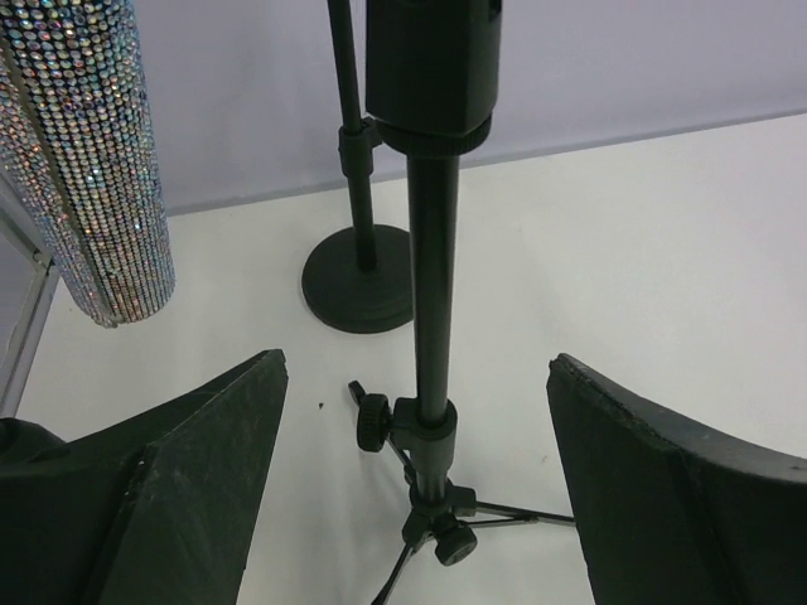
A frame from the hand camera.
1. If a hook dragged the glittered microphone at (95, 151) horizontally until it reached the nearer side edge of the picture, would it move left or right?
left
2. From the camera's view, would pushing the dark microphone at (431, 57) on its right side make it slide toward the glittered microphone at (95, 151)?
yes
